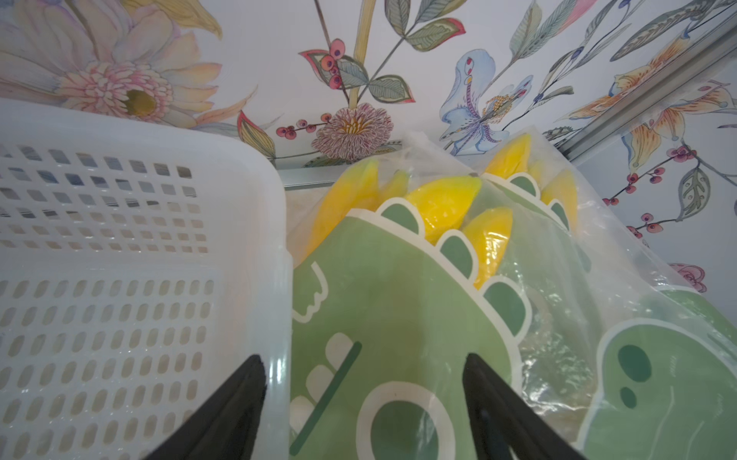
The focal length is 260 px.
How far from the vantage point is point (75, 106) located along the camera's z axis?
16.5cm

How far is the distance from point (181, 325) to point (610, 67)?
53.4 cm

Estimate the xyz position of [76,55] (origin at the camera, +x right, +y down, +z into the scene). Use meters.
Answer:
(-0.161, -0.088, 0.143)

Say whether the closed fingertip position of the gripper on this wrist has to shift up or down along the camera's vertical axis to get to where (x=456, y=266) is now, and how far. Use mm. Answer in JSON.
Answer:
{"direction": "up", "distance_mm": 32}

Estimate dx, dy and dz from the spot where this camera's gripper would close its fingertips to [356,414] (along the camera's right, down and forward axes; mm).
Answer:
(-4, 26, 15)

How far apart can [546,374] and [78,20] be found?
0.277 metres

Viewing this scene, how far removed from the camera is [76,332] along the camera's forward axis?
0.534ft

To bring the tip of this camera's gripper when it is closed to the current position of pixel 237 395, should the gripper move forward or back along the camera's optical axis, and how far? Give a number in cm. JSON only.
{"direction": "back", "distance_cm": 1.9}

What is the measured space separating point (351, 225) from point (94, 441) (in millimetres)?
188

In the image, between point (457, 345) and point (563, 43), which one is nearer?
point (457, 345)

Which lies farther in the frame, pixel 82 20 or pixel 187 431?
pixel 82 20

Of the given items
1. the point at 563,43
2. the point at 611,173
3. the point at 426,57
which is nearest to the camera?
the point at 426,57

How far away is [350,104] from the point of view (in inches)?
9.37

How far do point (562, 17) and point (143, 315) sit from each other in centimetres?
41.1

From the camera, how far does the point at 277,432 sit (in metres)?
0.094

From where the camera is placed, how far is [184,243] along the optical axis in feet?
0.604

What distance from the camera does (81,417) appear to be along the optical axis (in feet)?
0.489

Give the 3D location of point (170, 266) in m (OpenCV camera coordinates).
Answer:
(-0.147, 0.031, 0.195)

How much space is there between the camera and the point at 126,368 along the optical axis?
0.538 feet

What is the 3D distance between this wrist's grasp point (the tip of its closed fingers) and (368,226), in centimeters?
5.8

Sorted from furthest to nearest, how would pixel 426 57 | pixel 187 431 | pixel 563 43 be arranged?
pixel 563 43 → pixel 426 57 → pixel 187 431

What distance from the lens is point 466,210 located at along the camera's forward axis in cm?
13.8

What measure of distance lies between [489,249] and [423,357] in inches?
2.34

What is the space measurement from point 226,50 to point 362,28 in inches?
3.62

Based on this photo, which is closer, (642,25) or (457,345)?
(457,345)

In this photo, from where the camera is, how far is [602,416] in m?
0.112

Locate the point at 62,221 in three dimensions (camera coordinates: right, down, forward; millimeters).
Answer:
(-181, -1, 154)
